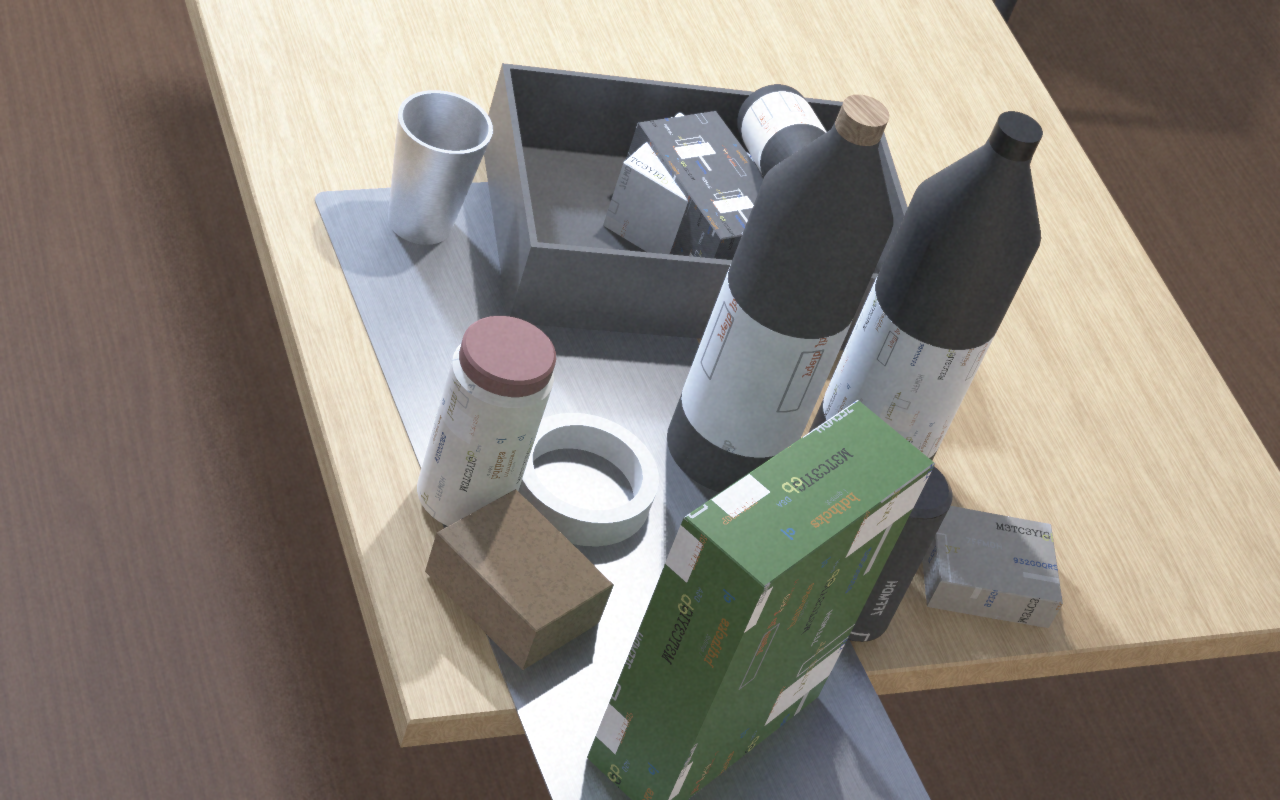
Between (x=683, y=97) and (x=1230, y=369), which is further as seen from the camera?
(x=1230, y=369)

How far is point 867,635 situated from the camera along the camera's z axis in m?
1.611

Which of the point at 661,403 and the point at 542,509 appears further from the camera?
the point at 661,403

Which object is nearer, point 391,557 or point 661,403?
point 391,557

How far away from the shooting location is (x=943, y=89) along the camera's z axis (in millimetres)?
2084

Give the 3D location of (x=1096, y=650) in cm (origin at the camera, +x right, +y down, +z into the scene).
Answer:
(31.3, 17.2, 167.4)

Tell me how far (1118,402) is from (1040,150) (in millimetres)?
293

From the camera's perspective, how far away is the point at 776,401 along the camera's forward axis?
161.9cm

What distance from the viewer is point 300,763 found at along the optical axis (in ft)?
8.254

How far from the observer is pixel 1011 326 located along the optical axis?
188.8 cm

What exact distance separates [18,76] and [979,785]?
59.20 inches

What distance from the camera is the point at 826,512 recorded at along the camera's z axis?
1.369m

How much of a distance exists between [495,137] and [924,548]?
1.621ft

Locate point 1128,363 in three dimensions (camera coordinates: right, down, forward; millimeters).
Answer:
(378, -28, 1893)

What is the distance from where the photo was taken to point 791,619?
4.604 ft

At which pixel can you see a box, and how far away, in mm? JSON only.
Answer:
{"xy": [993, 568], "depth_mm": 1661}

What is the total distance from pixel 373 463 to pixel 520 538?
0.431 feet

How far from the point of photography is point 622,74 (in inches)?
78.12
